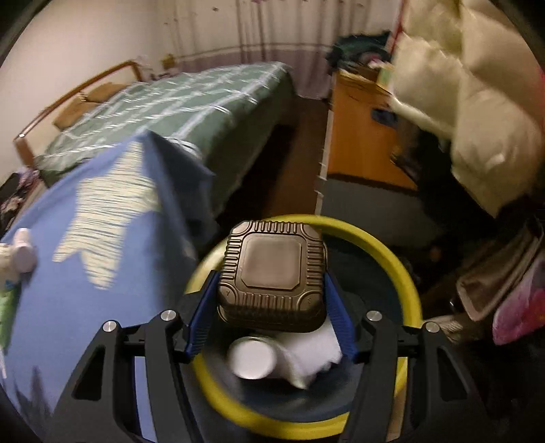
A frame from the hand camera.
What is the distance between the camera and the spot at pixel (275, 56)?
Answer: 6.7 ft
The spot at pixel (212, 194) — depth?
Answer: 2.7 ft
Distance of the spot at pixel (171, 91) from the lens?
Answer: 4.1 ft
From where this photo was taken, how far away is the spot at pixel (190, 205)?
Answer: 1.6 ft
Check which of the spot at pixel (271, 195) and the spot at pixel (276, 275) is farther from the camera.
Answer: the spot at pixel (271, 195)
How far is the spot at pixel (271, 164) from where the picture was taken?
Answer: 5.1 ft
